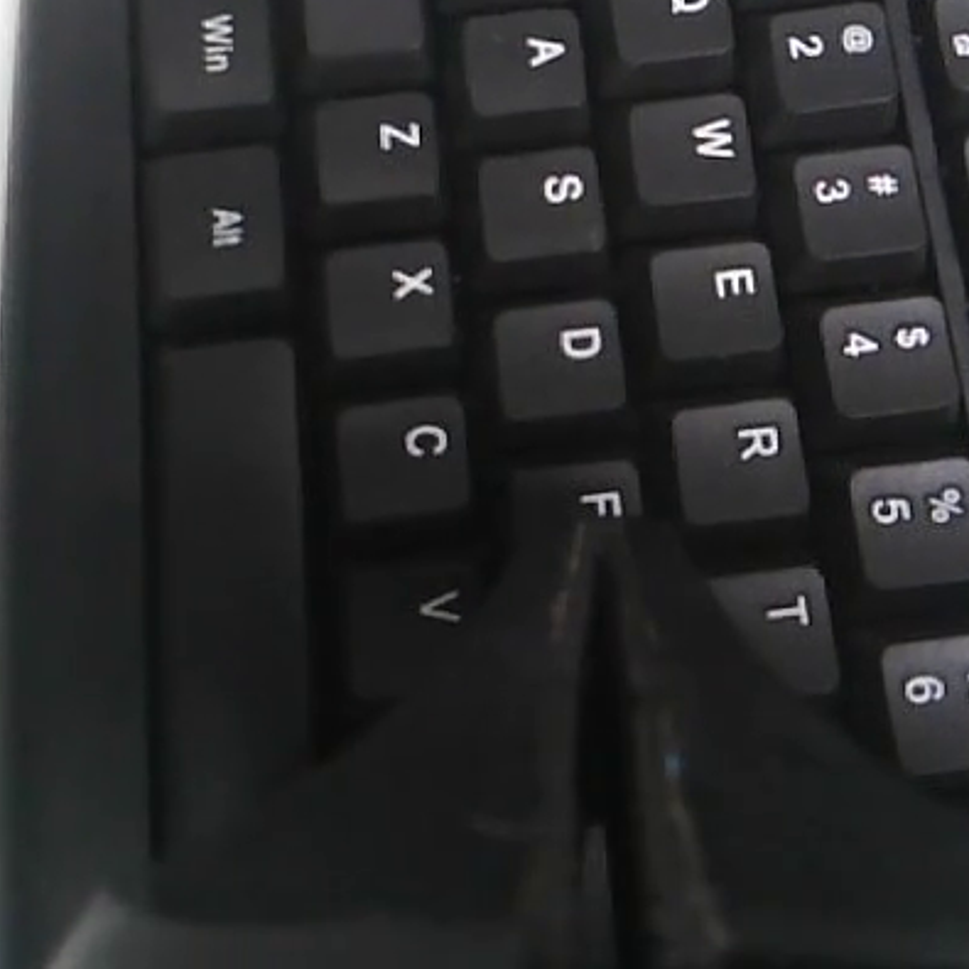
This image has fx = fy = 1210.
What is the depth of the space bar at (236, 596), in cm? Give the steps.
Real size ~ 1.6 cm
Edge pixels: (159, 597), (306, 596)
Size in pixels = sqrt((306 - 159)**2 + (597 - 596)**2) = 147 px
Depth = focal length * real size / size in pixels = 1210 * 1.6 / 147 = 13.2 cm
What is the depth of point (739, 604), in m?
0.132
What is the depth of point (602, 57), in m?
0.150
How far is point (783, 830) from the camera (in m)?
0.063
